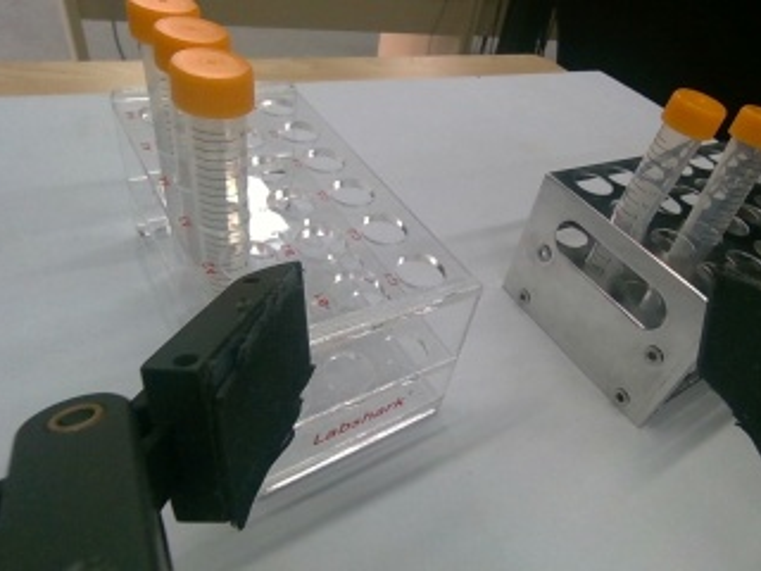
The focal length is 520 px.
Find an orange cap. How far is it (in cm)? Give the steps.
Position in the image: (212, 82)
Opposite edges: (170, 83), (253, 83)
Apparent size = 253 - 170 = 83 px
Actual size ≈ 2.0 cm
Distance from the camera = focal length × actual size / apparent size = 520 × 2.0 / 83 = 12.5 cm
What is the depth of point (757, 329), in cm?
8.3
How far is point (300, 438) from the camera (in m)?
0.168
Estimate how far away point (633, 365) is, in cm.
22.7
